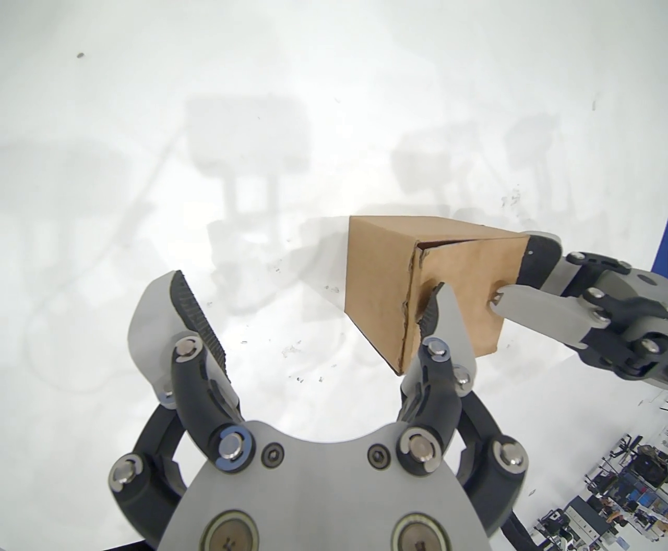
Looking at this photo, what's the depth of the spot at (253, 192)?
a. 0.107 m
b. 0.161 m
b
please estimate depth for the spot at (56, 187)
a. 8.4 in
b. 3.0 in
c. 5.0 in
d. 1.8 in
c
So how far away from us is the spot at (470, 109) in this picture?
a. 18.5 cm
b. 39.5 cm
a
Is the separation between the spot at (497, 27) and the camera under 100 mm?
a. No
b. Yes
a
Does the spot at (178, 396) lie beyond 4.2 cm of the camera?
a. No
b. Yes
b
